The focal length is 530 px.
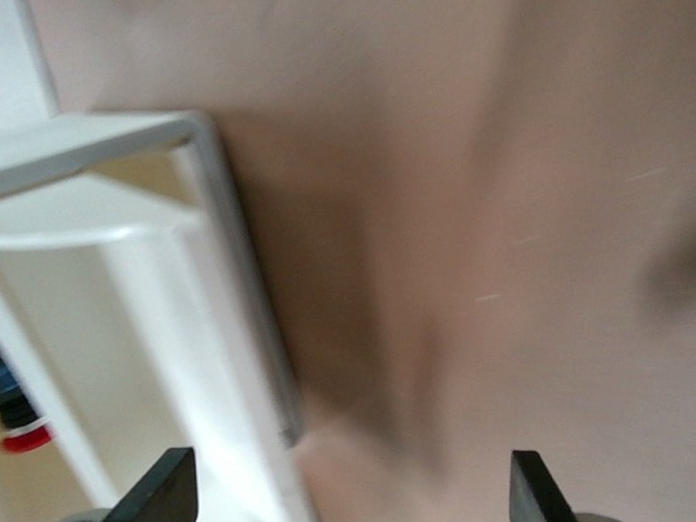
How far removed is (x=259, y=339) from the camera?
1.325ft

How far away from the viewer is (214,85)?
34.4 centimetres

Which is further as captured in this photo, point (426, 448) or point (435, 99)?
point (426, 448)

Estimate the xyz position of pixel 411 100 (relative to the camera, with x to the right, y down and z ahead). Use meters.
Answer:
(0.025, -0.063, 0.210)

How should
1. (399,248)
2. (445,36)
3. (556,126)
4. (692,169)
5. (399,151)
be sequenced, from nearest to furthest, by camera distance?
(692,169)
(556,126)
(445,36)
(399,151)
(399,248)

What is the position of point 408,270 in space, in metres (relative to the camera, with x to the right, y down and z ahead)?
(0.029, 0.005, 0.251)

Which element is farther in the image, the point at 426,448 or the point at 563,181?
the point at 426,448

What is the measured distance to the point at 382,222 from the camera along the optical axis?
0.834ft

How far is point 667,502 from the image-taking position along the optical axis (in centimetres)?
17.8

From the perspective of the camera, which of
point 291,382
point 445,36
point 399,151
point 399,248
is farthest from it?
point 291,382

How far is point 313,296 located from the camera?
345 millimetres

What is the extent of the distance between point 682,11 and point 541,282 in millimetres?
95

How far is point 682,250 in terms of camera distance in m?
0.144

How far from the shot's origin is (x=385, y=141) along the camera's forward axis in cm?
23.1

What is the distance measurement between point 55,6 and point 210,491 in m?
0.500

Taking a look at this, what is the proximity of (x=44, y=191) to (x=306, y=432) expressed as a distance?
27.1 cm

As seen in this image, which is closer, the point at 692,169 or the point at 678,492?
the point at 692,169

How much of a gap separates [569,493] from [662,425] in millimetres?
67

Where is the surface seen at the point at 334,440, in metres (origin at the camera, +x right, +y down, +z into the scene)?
(-0.010, 0.139, 0.409)

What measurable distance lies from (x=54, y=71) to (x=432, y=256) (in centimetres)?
63.3

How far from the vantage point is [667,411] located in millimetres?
166

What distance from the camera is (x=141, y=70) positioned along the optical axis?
1.430ft
